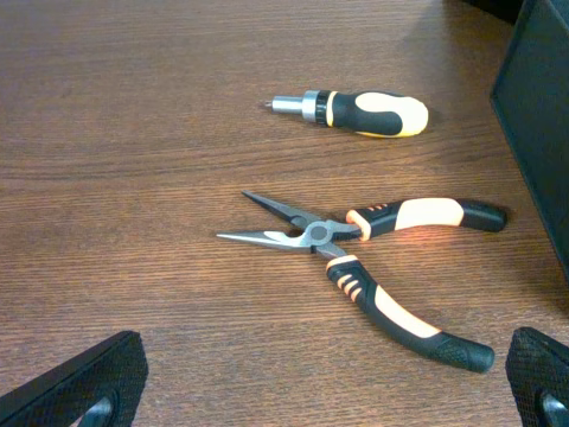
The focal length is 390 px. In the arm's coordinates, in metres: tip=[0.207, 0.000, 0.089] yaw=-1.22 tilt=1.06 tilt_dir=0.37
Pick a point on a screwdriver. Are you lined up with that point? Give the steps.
Screwdriver: pixel (384, 114)
Where the gripper would land if lowered straight down: (335, 409)
Gap right in the picture ≈ 0.033 m
Gap up in the picture ≈ 0.169 m
Picture right, in the arm's axes = (cos(yaw), sin(yaw)) = (cos(-1.22), sin(-1.22)) = (0.344, -0.939)
Picture up, in the arm's axes = (-sin(yaw), cos(yaw)) = (0.939, 0.344)
Move = gap right · picture right + gap up · picture up = 0.033 · (0.344, -0.939) + 0.169 · (0.939, 0.344) = (0.170, 0.027) m
Target = tip + move = (0.207, 0.000) + (0.170, 0.027) = (0.377, 0.027) m
Length of the move = √(0.170² + 0.027²) = 0.172 m
Lined up (within 0.02 m)? 0.172 ≥ 0.02, so no
